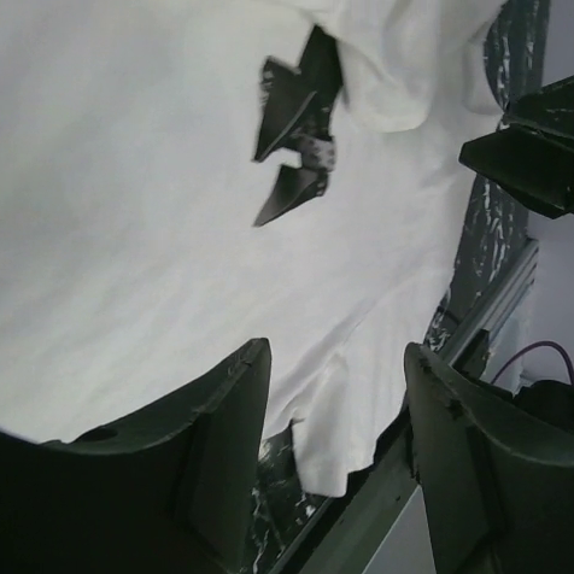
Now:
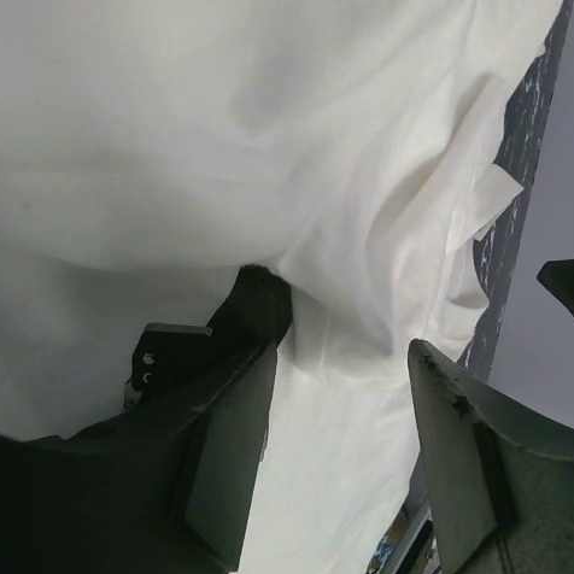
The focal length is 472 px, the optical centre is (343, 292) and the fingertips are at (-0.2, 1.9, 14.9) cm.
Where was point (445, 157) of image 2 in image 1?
out of view
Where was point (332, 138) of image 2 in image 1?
out of view
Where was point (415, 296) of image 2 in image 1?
[420, 62]
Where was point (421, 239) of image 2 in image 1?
[421, 21]
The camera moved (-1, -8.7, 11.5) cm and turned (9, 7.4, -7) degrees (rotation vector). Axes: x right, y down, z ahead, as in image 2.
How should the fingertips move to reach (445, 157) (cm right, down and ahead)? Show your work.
In image 1: out of view, so can't triangulate
Estimated depth ≈ 19.4 cm
Right of the camera = (x - centre x) · depth / focal length = (445 - 343) · 19.4 / 472 = 4.2 cm
Down from the camera = (y - centre y) · depth / focal length = (157 - 292) · 19.4 / 472 = -5.5 cm
Offset = (right, down, depth) - fingertips = (4.2, -5.5, 19.4) - (-0.2, 1.9, 14.9) = (4.4, -7.4, 4.5) cm
Would the fingertips close on that exact spot? no
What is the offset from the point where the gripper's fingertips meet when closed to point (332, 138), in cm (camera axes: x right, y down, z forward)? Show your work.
In image 1: out of view, so can't triangulate
Estimated depth ≈ 13.3 cm
Right of the camera = (x - centre x) · depth / focal length = (332 - 343) · 13.3 / 472 = -0.3 cm
Down from the camera = (y - centre y) · depth / focal length = (138 - 292) · 13.3 / 472 = -4.3 cm
Offset = (right, down, depth) - fingertips = (-0.3, -4.3, 13.3) - (-0.2, 1.9, 14.9) = (-0.1, -6.2, -1.6) cm
Would the fingertips close on that exact spot? no
